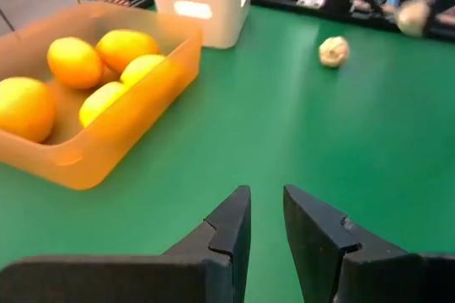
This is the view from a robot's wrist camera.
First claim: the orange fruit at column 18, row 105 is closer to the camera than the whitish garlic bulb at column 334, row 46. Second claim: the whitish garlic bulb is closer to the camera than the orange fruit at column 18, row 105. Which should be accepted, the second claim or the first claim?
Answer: The first claim.
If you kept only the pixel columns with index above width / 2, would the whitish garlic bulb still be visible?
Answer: Yes.
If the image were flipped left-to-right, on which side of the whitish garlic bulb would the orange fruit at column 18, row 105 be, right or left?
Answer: Right.
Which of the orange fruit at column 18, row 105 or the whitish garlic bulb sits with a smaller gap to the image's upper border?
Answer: The whitish garlic bulb.
